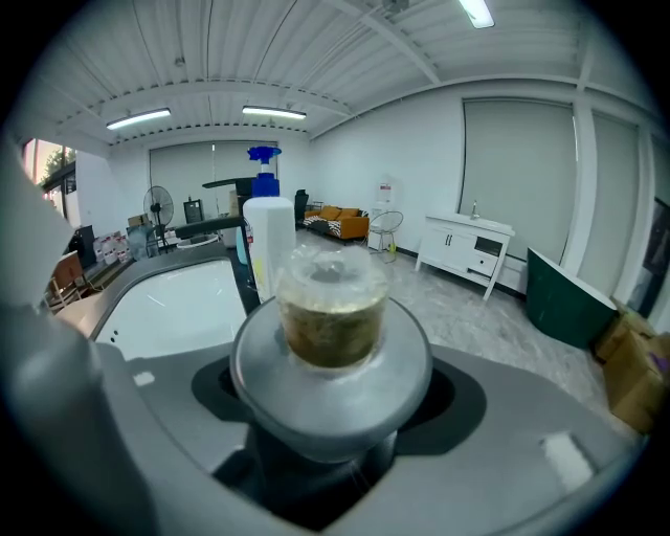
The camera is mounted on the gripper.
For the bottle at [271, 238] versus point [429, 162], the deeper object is point [429, 162].
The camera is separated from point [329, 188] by 4.08 metres.
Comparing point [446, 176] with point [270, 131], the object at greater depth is point [270, 131].
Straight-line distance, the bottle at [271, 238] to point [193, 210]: 4.24 metres.
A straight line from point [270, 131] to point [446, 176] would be 4.57 metres long.
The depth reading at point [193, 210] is 2.74 metres.
